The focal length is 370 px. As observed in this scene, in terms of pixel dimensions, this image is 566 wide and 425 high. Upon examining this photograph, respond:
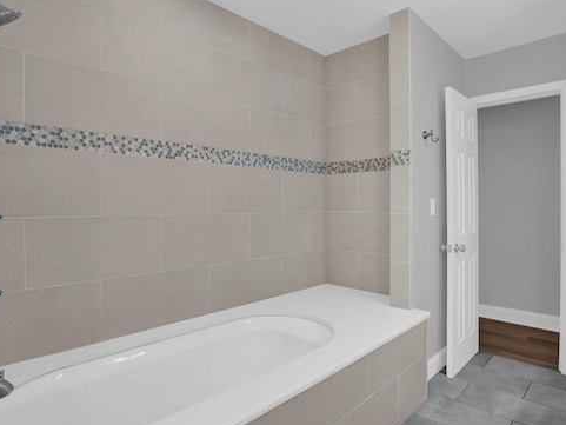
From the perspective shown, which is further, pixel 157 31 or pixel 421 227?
pixel 421 227

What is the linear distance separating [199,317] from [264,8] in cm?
199

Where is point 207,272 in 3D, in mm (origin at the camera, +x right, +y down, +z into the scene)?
(-463, 369, 2312)

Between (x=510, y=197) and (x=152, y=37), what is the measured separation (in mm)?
3645

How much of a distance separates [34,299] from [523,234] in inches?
163

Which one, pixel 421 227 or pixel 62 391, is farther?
pixel 421 227

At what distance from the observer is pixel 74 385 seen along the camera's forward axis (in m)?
1.54

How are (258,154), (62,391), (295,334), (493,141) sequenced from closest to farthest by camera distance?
1. (62,391)
2. (295,334)
3. (258,154)
4. (493,141)

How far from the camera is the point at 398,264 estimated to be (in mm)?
2483

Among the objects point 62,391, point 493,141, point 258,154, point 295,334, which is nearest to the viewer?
point 62,391

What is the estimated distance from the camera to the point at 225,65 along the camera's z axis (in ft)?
7.87

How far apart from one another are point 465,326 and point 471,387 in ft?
1.55

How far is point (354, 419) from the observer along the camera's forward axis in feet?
5.68

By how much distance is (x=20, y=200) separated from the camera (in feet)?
5.29

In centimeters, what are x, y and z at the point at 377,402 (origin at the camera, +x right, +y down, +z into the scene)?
(48, 95, 188)

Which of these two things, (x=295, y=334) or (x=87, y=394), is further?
(x=295, y=334)

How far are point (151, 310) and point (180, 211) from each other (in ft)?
1.85

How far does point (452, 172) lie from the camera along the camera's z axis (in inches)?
104

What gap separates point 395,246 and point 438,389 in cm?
99

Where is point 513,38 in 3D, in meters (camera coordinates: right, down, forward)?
(1.72, -1.30, 2.76)

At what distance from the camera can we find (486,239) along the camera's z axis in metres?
4.02

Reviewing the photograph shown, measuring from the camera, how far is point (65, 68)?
173 cm

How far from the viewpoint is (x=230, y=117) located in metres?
2.42
